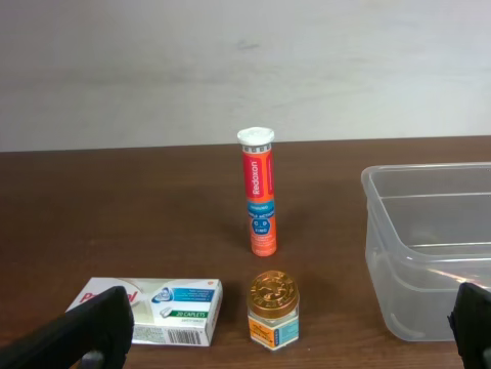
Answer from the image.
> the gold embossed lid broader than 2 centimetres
Yes.
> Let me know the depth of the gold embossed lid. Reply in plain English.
The gold embossed lid has a depth from the camera of 24.5 centimetres.
